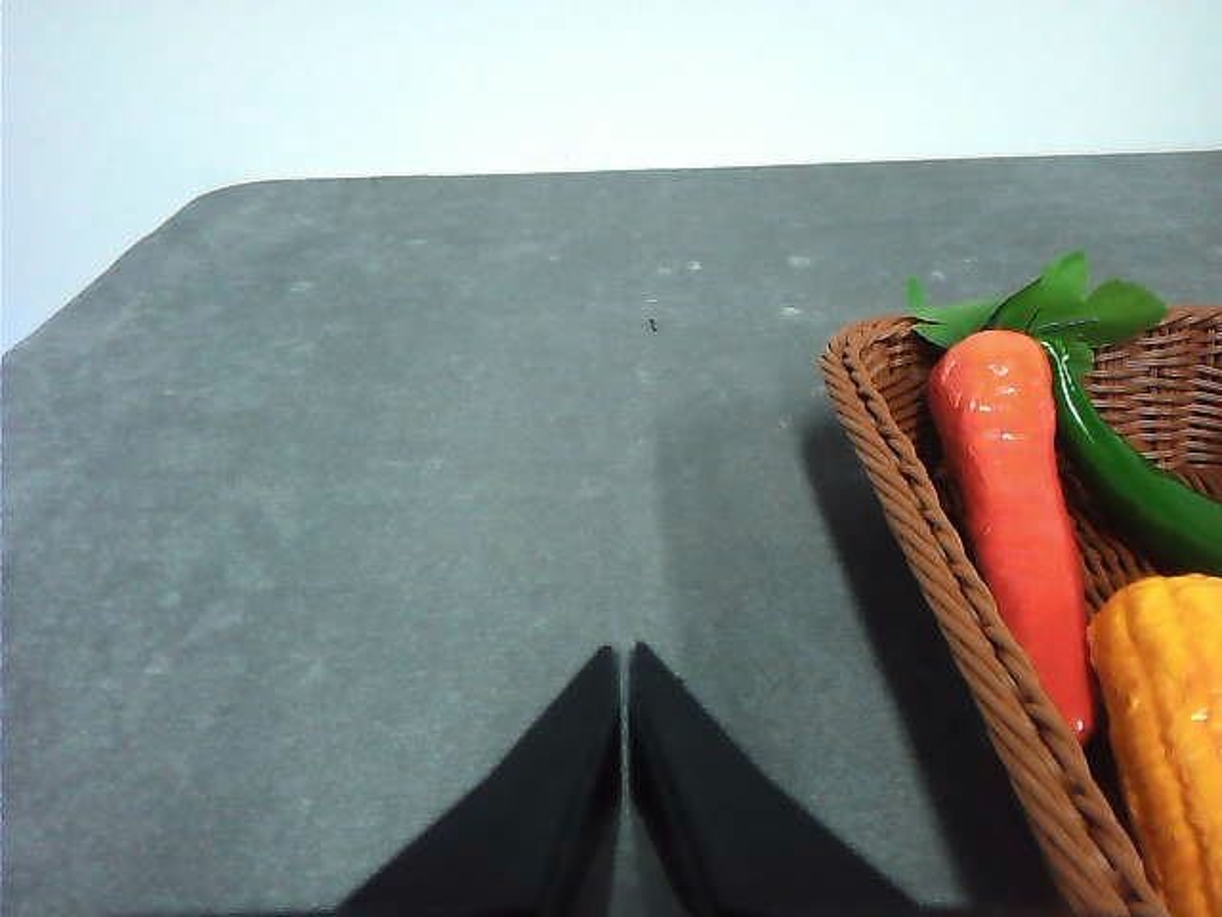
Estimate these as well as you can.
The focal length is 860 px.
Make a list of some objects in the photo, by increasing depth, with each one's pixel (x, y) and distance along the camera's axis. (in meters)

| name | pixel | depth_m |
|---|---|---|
| yellow corn cob | [1156, 644] | 0.209 |
| green chili pepper | [1173, 522] | 0.279 |
| red chili pepper | [991, 404] | 0.286 |
| brown wicker basket | [1161, 388] | 0.339 |

